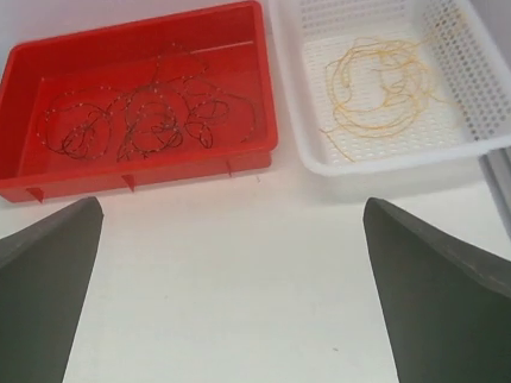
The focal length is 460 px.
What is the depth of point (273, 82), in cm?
73.0
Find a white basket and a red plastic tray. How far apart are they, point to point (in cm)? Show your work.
White basket: pixel (411, 0), depth ≈ 75.1 cm
Red plastic tray: pixel (163, 99), depth ≈ 76.9 cm
Gap across the image ≈ 43.6 cm
Depth gap = 76.9 − 75.1 = 1.8 cm
Straight-line distance = √(gap across the image² + depth gap²) = √(43.6² + 1.8²) = 43.6 cm
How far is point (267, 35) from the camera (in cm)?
77.2
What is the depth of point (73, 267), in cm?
12.4
